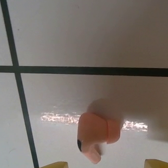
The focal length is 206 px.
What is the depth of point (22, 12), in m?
0.098
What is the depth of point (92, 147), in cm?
11.0
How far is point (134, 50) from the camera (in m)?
0.093
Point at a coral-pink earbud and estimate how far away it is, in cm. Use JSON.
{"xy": [93, 140], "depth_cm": 10.1}
